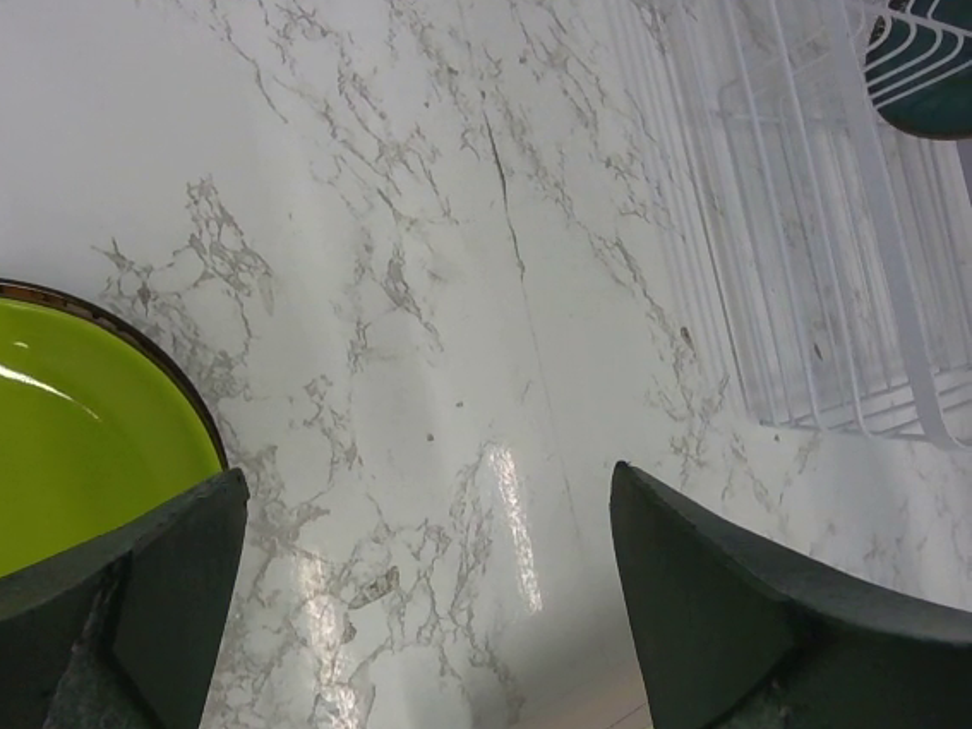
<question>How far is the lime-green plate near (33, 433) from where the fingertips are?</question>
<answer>15.6 centimetres</answer>
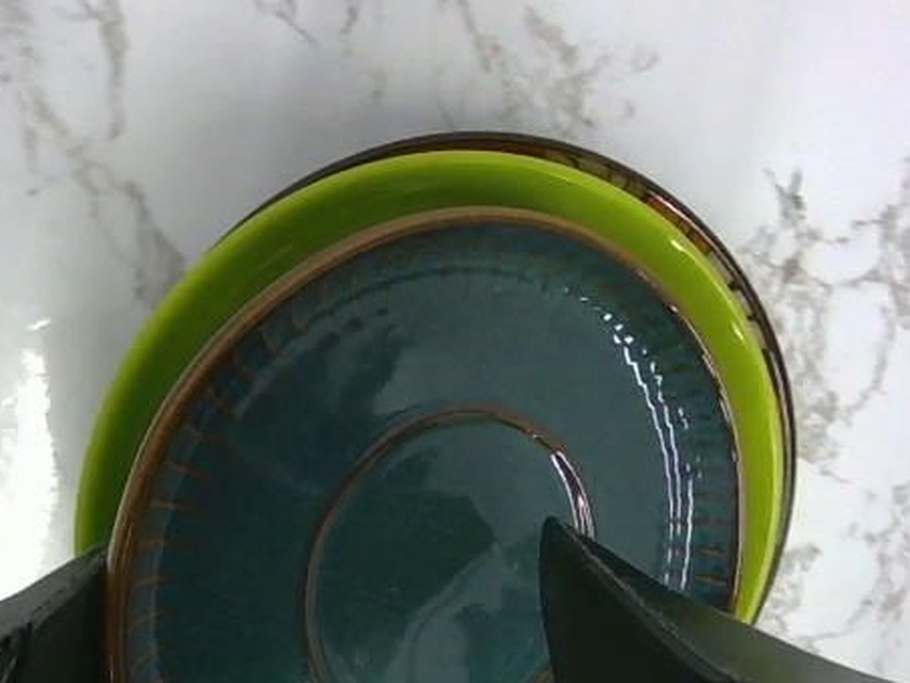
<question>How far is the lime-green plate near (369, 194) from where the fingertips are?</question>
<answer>6.4 centimetres</answer>
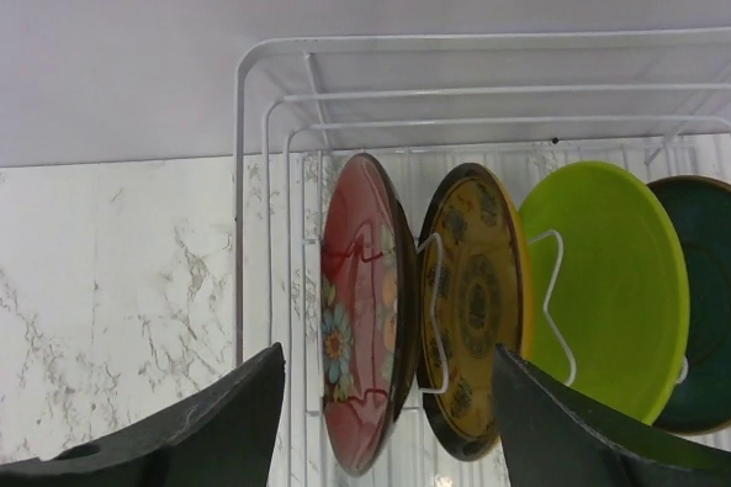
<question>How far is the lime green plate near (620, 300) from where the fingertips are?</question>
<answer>13.2 centimetres</answer>
